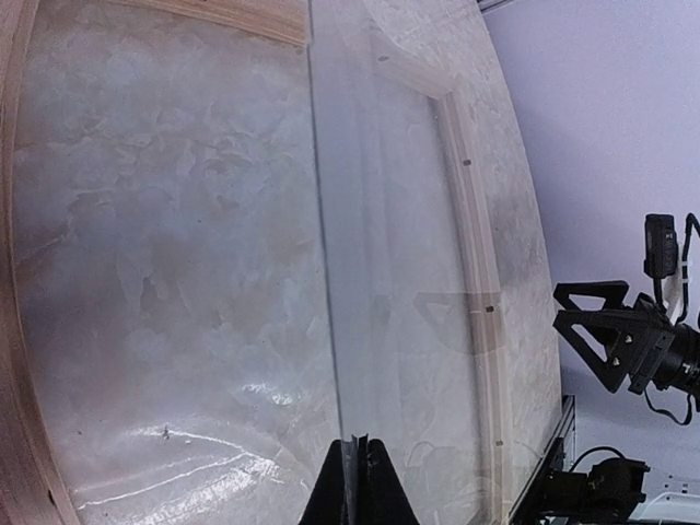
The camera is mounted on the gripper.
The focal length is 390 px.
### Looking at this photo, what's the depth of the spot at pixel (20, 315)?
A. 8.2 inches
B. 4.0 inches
B

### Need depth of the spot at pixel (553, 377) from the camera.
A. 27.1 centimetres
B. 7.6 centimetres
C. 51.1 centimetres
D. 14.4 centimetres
C

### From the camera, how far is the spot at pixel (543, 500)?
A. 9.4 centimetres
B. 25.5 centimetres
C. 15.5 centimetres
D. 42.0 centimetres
D

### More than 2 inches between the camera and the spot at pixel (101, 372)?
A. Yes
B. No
A

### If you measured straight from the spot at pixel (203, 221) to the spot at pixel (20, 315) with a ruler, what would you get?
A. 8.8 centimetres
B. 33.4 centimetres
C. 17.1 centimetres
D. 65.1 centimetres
A

